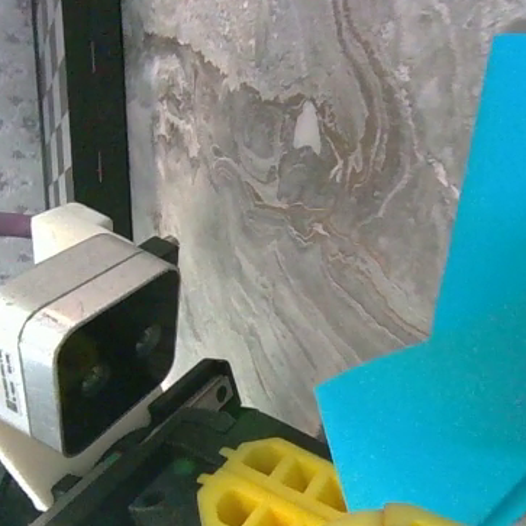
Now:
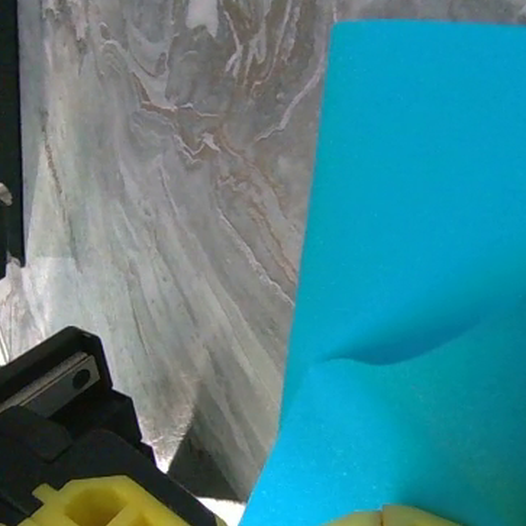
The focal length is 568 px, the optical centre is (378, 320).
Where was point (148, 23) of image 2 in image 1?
[258, 145]
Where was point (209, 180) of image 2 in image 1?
[320, 257]
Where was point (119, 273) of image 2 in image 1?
[239, 337]
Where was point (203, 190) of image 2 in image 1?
[316, 265]
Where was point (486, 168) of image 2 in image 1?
out of view
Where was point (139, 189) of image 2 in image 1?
[256, 268]
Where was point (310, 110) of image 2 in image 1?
[401, 203]
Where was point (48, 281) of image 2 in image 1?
hidden
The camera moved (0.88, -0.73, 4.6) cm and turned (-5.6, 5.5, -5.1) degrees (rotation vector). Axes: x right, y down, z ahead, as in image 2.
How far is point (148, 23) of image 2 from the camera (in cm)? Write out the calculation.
Same point in image 1: (258, 145)
Lens distortion: small
Corrected for the turn = (258, 145) rotated by (5.6, -5.5, 5.1) degrees = (214, 64)
Parallax in x = 214 − 148 = 66 px
Pixels from centre = 214 − 378 = -164 px
Depth = (focal length × move right − pixels from centre × move ahead) / parallax = (568 × 0.88 − (-164) × 4.6) / 66 = (499.84 − (-754.4)) / 66 = 1254.24 / 66 = 19.0 cm
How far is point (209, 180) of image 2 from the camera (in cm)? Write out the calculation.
Same point in image 1: (320, 257)
Lens distortion: small
Corrected for the turn = (320, 257) rotated by (5.6, -5.5, 5.1) degrees = (271, 191)
Parallax in x = 271 − 209 = 62 px
Pixels from centre = 271 − 378 = -107 px
Depth = (focal length × move right − pixels from centre × move ahead) / parallax = (568 × 0.88 − (-107) × 4.6) / 62 = (499.84 − (-492.2)) / 62 = 992.04 / 62 = 16.0 cm
